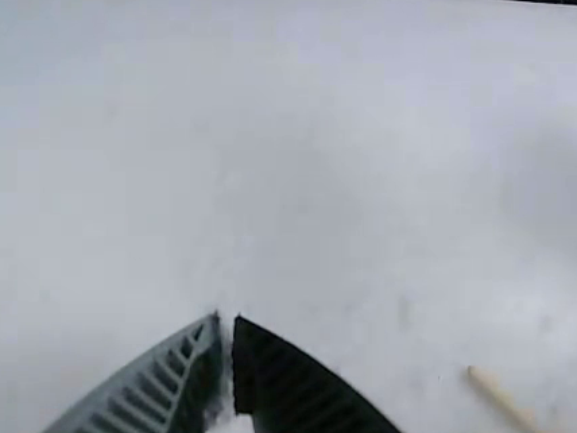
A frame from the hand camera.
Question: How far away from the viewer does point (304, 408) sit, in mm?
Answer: 104mm.

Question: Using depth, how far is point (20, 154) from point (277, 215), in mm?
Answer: 150mm.

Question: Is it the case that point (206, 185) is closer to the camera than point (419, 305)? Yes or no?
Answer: No.

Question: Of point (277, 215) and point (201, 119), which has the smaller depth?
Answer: Point (277, 215).

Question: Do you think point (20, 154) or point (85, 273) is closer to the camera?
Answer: Point (85, 273).

